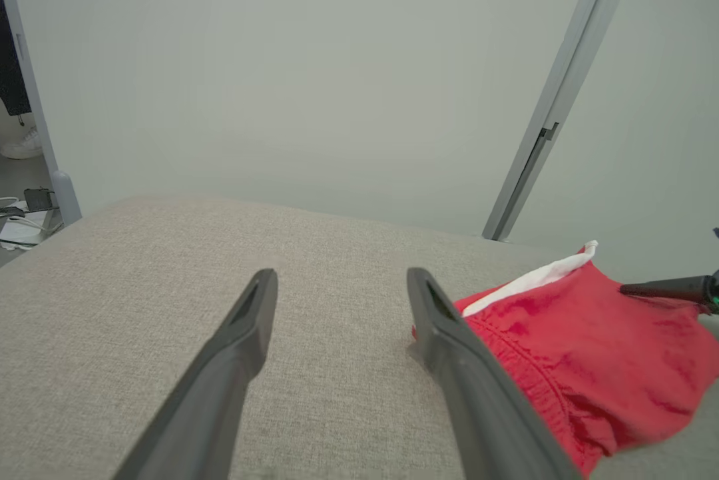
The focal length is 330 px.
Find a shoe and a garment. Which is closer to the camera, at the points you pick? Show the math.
Shoe: at (19, 151), depth ≈ 129.5 cm
Garment: at (611, 359), depth ≈ 24.4 cm
Comparison: 24.4 < 129.5
Closer to the camera: garment
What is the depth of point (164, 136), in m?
0.656
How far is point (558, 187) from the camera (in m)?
0.687
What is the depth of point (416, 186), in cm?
70.0
